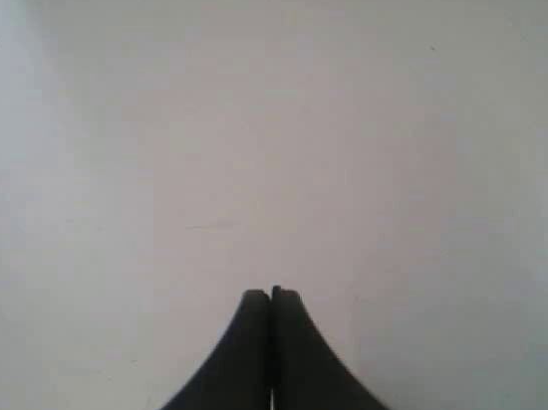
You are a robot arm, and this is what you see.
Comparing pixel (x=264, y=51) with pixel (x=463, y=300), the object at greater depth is pixel (x=264, y=51).
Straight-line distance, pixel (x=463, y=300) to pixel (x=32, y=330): 20 cm.
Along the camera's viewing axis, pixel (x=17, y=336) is 23 cm out.
